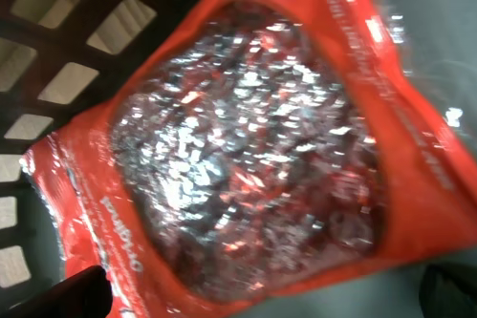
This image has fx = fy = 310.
Before grasping the red bag @ [319, 218], what lateral and vertical alignment move is needed, in centimetres? -> right: 1.6 cm, up: 2.3 cm
